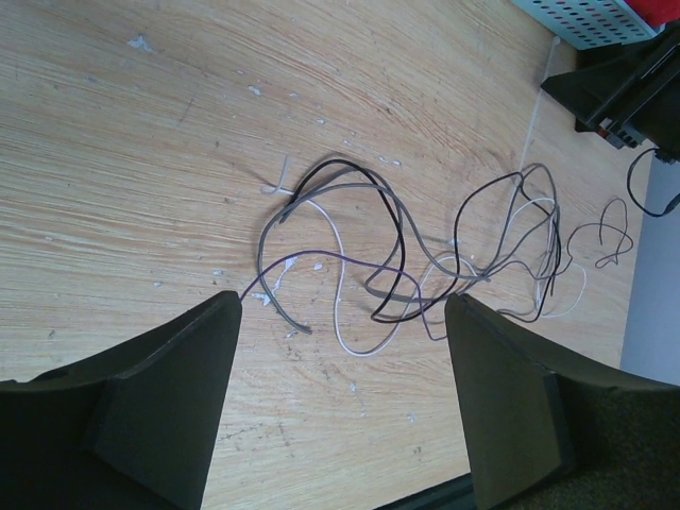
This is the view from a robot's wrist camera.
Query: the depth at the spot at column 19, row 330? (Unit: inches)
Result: 7.7 inches
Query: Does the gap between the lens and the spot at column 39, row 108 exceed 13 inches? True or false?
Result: false
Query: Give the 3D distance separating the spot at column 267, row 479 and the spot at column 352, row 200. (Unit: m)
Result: 0.211 meters
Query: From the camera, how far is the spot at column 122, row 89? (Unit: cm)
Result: 21.2 centimeters
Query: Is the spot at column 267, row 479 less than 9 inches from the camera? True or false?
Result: false
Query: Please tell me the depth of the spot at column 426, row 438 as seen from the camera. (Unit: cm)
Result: 40.5 centimeters
